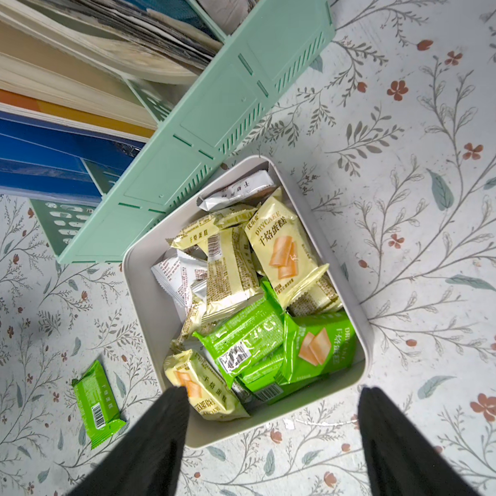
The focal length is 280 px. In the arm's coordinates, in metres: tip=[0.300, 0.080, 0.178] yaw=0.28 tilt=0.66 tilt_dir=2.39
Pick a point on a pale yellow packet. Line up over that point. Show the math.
Pale yellow packet: pixel (275, 231)
Where the gripper would land: (342, 326)
Gap right in the picture ~ -0.050 m
Gap up in the picture ~ 0.072 m
Picture right, in the arm's axes = (cos(yaw), sin(yaw)) = (cos(0.28), sin(0.28)) = (0.961, 0.276)
Picture up, in the arm's axes = (-sin(yaw), cos(yaw)) = (-0.276, 0.961)
Move = gap right * picture right + gap up * picture up = -0.050 * (0.961, 0.276) + 0.072 * (-0.276, 0.961) = (-0.068, 0.055) m
Target = tip + move = (0.300, 0.080) + (-0.068, 0.055) = (0.232, 0.135) m
Length of the move = sqrt((-0.068)**2 + 0.055**2) = 0.087 m
Lined up before the move (within 0.02 m)? 0.087 >= 0.02, so no
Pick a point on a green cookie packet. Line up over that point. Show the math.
Green cookie packet: pixel (96, 401)
Where the gripper would land: (342, 326)
Gap right in the picture ~ -0.298 m
Gap up in the picture ~ -0.109 m
Picture right, in the arm's axes = (cos(yaw), sin(yaw)) = (cos(0.28), sin(0.28)) = (0.961, 0.276)
Picture up, in the arm's axes = (-sin(yaw), cos(yaw)) = (-0.276, 0.961)
Move = gap right * picture right + gap up * picture up = -0.298 * (0.961, 0.276) + (-0.109) * (-0.276, 0.961) = (-0.256, -0.187) m
Target = tip + move = (0.300, 0.080) + (-0.256, -0.187) = (0.044, -0.107) m
Length of the move = sqrt((-0.256)**2 + (-0.187)**2) = 0.317 m
Lined up before the move (within 0.02 m)? 0.317 >= 0.02, so no
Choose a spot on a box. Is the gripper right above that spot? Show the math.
Box: pixel (154, 305)
Where the gripper would land: (342, 326)
Gap right in the picture ~ -0.194 m
Gap up in the picture ~ 0.007 m
Picture right, in the arm's axes = (cos(yaw), sin(yaw)) = (cos(0.28), sin(0.28)) = (0.961, 0.276)
Picture up, in the arm's axes = (-sin(yaw), cos(yaw)) = (-0.276, 0.961)
Move = gap right * picture right + gap up * picture up = -0.194 * (0.961, 0.276) + 0.007 * (-0.276, 0.961) = (-0.188, -0.047) m
Target = tip + move = (0.300, 0.080) + (-0.188, -0.047) = (0.112, 0.033) m
Length of the move = sqrt((-0.188)**2 + (-0.047)**2) = 0.194 m
Lined up (within 0.02 m)? 0.194 >= 0.02, so no
